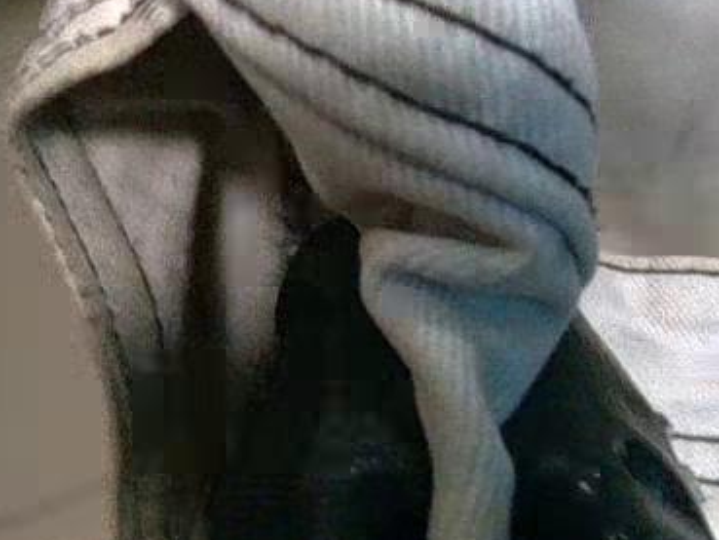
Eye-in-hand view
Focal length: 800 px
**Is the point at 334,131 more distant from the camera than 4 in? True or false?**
False

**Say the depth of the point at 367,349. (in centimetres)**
6.3 cm

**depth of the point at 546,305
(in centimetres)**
6.2 cm

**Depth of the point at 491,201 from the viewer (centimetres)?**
5.8 cm

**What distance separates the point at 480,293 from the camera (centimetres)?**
6.2 cm

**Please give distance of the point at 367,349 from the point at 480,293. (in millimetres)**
10 mm

